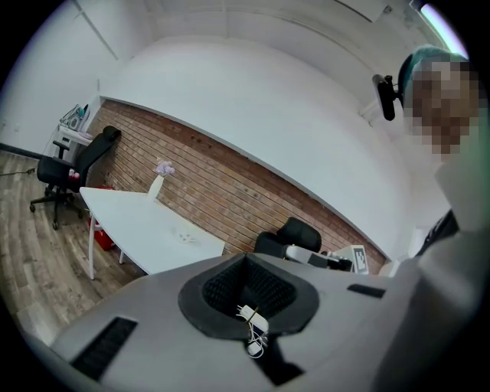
Tell me the distance between the camera and the cup seen at column 184, row 236. [cm] Write numbers in words.

fifty-six centimetres

Find the depth of the point at column 322, row 130. [cm] Write numbers in words.

eighty-nine centimetres

Guess how far the point at column 144, row 145 is from the lens. [cm] Write numbers in words.

ninety-two centimetres

How far back from the lens is the point at column 270, row 127? [cm] Write numbers in words.

eighty-five centimetres

